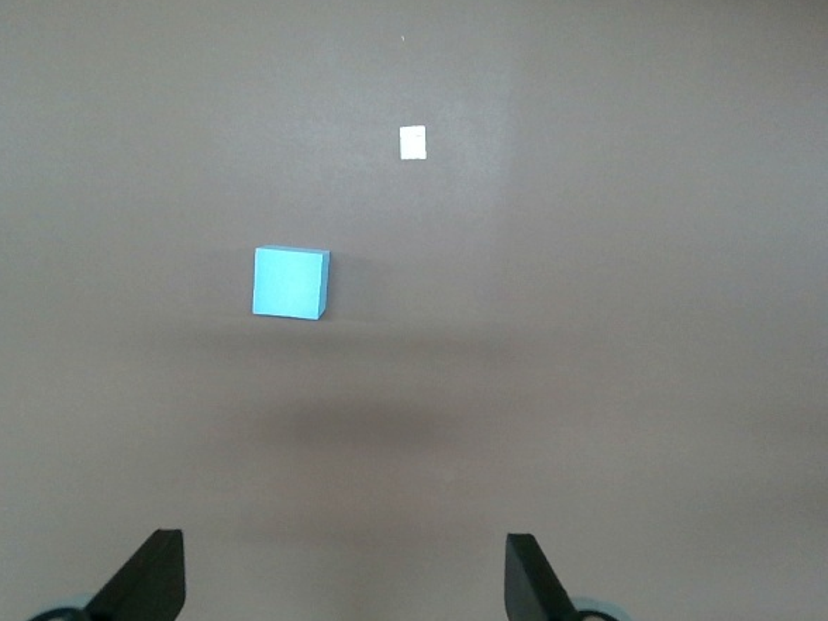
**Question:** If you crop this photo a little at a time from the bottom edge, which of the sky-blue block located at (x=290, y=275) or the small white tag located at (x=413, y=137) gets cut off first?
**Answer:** the sky-blue block

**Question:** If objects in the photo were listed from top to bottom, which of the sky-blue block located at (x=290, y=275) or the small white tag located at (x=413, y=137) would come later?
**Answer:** the sky-blue block

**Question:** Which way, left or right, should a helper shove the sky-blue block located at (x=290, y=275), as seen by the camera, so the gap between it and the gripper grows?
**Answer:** left

